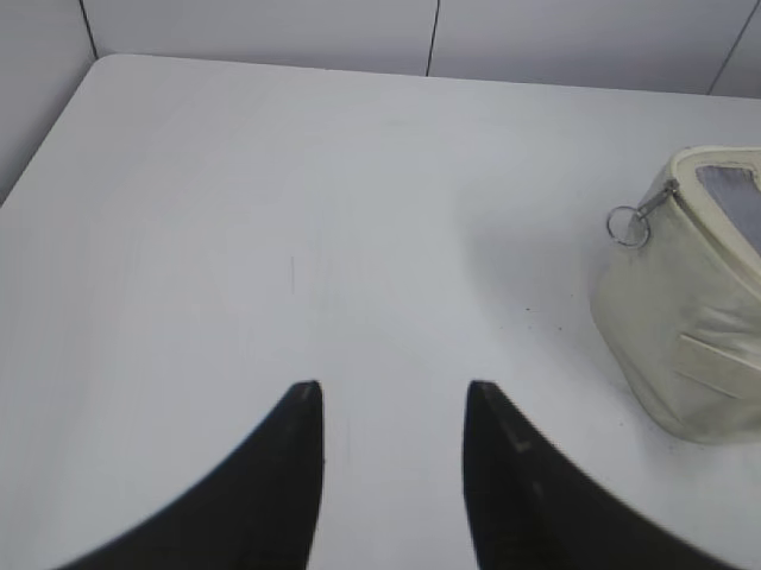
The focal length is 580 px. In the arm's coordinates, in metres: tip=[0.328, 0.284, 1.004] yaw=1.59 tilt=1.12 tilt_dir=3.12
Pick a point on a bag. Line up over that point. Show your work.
Bag: at (690, 322)
Where the gripper would land: below the image
Error right in the image: about 0.195 m
Error up in the image: about 0.159 m
Image right, in the arm's axes = (cos(yaw), sin(yaw)) = (cos(1.59), sin(1.59)) = (-0.019, 1.000)
Image up, in the arm's axes = (-sin(yaw), cos(yaw)) = (-1.000, -0.019)
Move = error right * image right + error up * image up = 0.195 * (-0.019, 1.000) + 0.159 * (-1.000, -0.019) = (-0.163, 0.192) m
New position = tip + move = (0.328, 0.284) + (-0.163, 0.192) = (0.165, 0.476) m
Distance to move = sqrt((-0.163)^2 + 0.192^2) = 0.252 m
Lined up to begin with (within 0.02 m)? 0.252 >= 0.02, so no
